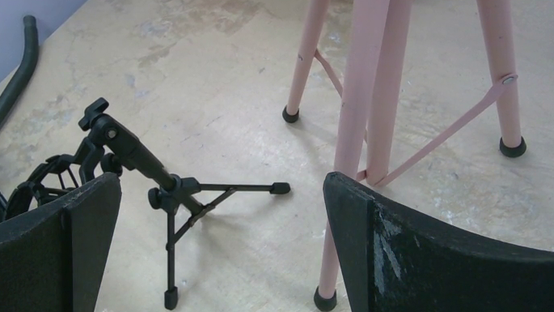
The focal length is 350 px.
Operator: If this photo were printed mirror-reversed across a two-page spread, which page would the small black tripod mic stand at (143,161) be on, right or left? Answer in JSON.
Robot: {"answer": "right"}
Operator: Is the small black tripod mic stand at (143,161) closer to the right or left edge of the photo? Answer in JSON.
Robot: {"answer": "left"}
